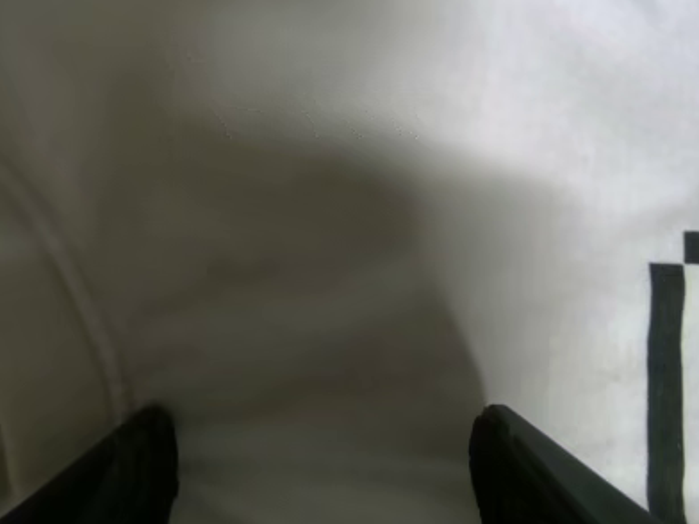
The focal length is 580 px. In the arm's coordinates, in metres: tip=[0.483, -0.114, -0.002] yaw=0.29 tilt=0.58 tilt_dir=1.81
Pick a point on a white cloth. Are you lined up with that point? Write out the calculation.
White cloth: at (291, 157)
Spot straight below the gripper: (318, 430)
Offset right in the picture ≈ -0.005 m
Offset up in the picture ≈ 0.046 m
Picture right, in the arm's axes = (cos(yaw), sin(yaw)) = (cos(0.29), sin(0.29)) = (0.958, 0.286)
Picture up, in the arm's axes = (-sin(yaw), cos(yaw)) = (-0.286, 0.958)
Move = offset right × picture right + offset up × picture up = -0.005 × (0.958, 0.286) + 0.046 × (-0.286, 0.958) = (-0.018, 0.043) m
Goal = tip + move = (0.483, -0.114) + (-0.018, 0.043) = (0.465, -0.071) m
Length of the move = √((-0.018)² + 0.043²) = 0.047 m
Lined up (within 0.02 m)? 0.047 ≥ 0.02, so no
